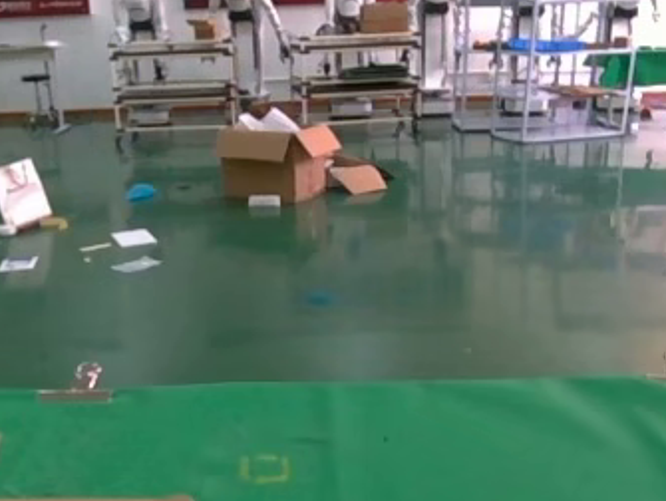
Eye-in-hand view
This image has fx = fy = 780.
Prompt: Depth check: which is nearer the camera, pixel <181, 346> or pixel <16, 102>?
Response: pixel <181, 346>

Prompt: What is the distance between pixel <448, 454> and pixel <486, 62>, measured point to point in m? Leave out the unit.
Response: 6.82

Prompt: Find the distance between pixel <360, 52> and the camera. (Unit: m) Leave out the unit.
Response: 7.18

Prompt: Let me know the depth of pixel <356, 227>. (Unit: m) Leave out the unit.
Response: 4.34

Prompt: Is pixel <448, 454> nearer to the camera than pixel <484, 42>, or the other way round?
Response: pixel <448, 454>

